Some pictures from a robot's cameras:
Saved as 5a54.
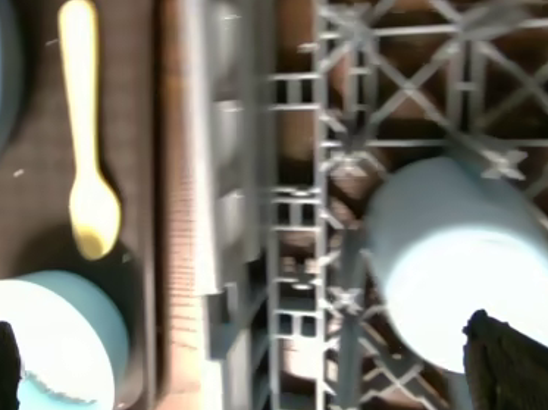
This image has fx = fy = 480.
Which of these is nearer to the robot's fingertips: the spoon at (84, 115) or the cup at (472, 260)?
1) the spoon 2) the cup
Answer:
2
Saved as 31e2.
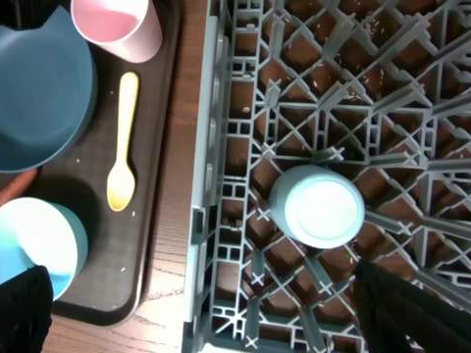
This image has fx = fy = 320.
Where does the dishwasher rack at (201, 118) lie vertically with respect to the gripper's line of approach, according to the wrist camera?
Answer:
up 5 millimetres
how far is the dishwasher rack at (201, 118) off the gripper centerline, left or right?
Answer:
right 3 millimetres
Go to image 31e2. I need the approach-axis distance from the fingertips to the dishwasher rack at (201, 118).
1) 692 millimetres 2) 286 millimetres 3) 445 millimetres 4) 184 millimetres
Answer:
4
